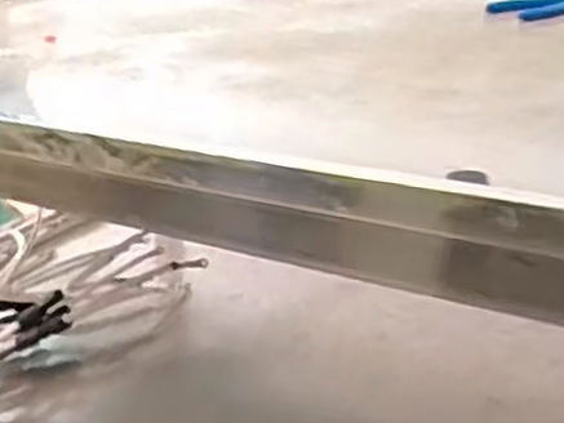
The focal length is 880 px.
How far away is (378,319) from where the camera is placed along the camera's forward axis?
1.18 m

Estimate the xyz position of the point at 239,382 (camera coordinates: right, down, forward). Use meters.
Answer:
(-0.052, 0.210, 1.092)

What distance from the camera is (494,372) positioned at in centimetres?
103.0

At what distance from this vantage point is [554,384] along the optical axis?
99.8cm

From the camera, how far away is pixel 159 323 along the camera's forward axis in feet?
4.10

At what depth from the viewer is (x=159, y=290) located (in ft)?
4.20

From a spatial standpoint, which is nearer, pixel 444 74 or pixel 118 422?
pixel 444 74

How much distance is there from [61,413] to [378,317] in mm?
420

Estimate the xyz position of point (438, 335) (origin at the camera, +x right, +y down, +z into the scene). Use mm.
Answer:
(199, 159, 1118)

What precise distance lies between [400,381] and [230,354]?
0.779 ft

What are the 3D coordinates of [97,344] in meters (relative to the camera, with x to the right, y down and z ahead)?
(-0.254, 0.184, 1.235)

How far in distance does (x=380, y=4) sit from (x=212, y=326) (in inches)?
18.87

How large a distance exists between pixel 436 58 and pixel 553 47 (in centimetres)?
11.3

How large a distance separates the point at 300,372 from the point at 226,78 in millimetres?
447

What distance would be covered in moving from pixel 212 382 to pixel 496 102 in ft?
1.95

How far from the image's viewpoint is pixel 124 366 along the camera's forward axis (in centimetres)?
118.1

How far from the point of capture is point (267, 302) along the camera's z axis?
49.31 inches

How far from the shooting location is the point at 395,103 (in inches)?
25.72

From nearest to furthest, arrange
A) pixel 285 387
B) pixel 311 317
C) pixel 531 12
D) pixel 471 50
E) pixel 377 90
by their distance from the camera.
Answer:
1. pixel 377 90
2. pixel 471 50
3. pixel 531 12
4. pixel 285 387
5. pixel 311 317

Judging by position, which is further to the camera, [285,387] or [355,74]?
[285,387]

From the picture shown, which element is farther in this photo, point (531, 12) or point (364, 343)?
point (364, 343)

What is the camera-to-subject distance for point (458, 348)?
108.2 cm

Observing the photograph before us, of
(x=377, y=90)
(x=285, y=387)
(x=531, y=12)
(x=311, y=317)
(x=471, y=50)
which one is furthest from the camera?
(x=311, y=317)
